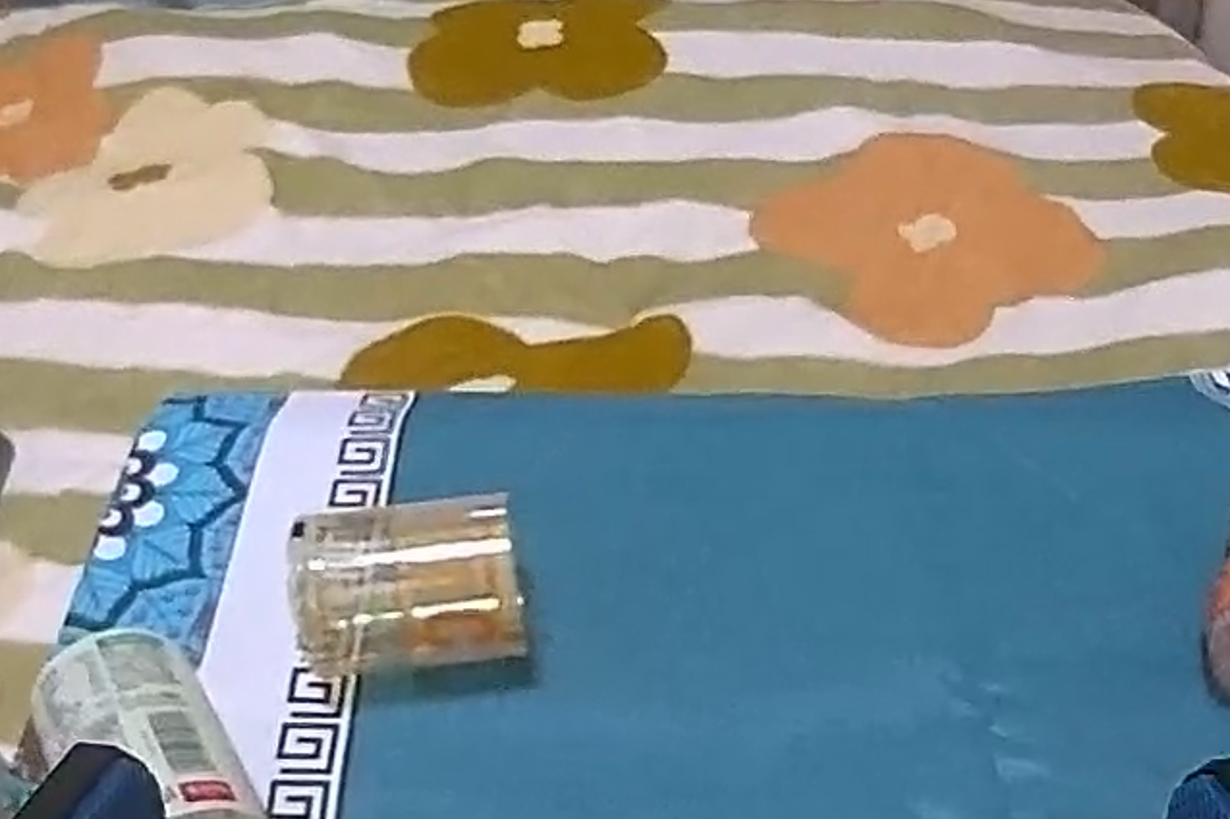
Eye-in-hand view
(1) In a horizontally flipped print of this photo, which half, left or right, should you tell a friend to check for the translucent cup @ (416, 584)?
Solution: right
(2) For a narrow frame that holds only half the photo, left or right, which half should go in so the translucent cup is included?
Solution: left
